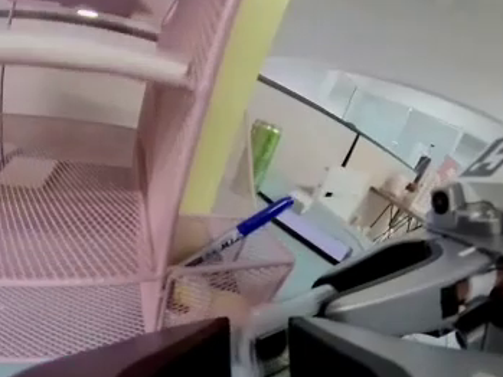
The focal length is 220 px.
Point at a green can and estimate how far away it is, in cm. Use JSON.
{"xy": [265, 134], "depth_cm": 38.0}
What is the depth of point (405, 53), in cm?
237.4
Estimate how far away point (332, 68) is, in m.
3.458
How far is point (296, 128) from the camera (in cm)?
74.2
